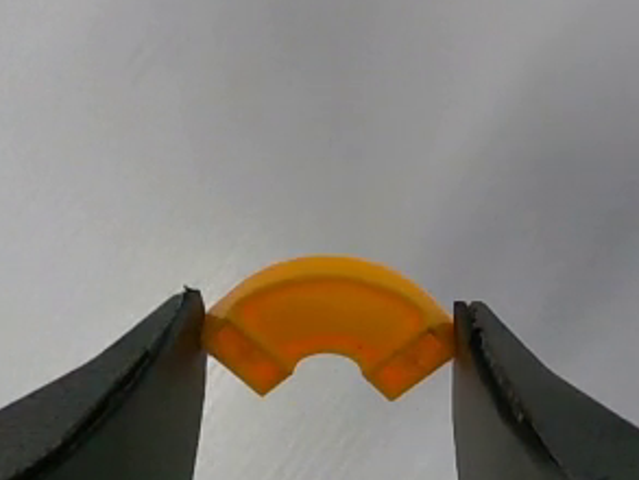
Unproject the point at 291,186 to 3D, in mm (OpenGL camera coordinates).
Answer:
(-11, 21, -329)

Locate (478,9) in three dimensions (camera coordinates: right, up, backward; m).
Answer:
(0.062, 0.089, -0.325)

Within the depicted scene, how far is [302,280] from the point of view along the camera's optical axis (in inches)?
5.85

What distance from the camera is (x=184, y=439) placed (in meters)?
0.13

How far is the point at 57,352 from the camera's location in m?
0.33

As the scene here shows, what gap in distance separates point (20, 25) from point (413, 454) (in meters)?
0.23

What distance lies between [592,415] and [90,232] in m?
0.27

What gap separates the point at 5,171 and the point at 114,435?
26.9 centimetres

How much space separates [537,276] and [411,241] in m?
0.05

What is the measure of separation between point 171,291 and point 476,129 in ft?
0.43

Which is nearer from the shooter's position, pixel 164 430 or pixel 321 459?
pixel 164 430

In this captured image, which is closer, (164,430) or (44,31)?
(164,430)

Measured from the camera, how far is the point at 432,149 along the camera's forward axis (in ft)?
1.07

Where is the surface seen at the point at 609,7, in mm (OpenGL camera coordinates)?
(112, 90, -322)

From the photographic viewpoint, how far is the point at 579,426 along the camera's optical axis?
0.09 meters

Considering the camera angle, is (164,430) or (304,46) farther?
(304,46)

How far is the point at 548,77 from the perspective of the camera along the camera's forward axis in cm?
32.3

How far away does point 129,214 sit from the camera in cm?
33.3

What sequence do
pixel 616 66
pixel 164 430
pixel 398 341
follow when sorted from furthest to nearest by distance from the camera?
pixel 616 66, pixel 398 341, pixel 164 430

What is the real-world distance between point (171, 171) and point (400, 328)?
0.20m

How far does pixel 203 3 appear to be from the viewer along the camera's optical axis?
1.091ft

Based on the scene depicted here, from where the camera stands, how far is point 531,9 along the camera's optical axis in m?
0.32

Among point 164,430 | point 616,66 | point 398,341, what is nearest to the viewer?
point 164,430
